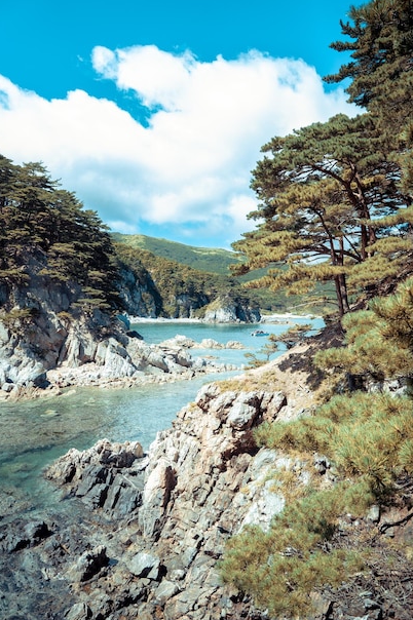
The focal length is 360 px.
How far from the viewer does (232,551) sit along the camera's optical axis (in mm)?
6330

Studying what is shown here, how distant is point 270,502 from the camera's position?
10508 mm

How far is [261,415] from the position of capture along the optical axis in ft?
44.5

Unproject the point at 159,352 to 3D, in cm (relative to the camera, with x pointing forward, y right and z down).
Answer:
(4725, -610, 556)

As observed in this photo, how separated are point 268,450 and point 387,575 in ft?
21.1

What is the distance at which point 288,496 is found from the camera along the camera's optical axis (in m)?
10.2

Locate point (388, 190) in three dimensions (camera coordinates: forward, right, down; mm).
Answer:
(15124, 7633, -5010)

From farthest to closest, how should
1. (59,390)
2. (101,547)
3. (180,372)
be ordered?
(180,372) > (59,390) > (101,547)

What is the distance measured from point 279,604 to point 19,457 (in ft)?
62.1

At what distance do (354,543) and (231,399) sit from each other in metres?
7.34

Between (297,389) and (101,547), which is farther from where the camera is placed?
(297,389)

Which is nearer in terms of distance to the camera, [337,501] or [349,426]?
[349,426]

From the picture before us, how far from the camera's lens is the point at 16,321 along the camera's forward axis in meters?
38.4

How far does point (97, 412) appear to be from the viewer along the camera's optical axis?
94.9 feet

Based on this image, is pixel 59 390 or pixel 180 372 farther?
pixel 180 372

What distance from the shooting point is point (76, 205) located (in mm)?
53175

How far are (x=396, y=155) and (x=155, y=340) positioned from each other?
7478 cm

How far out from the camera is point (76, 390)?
3499 cm

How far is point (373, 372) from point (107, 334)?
1674 inches

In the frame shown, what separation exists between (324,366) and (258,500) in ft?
20.8

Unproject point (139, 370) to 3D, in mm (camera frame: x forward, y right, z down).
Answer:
(43003, -7985, 7132)

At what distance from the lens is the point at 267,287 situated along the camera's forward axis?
14.1 meters

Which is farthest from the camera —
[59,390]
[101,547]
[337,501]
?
[59,390]
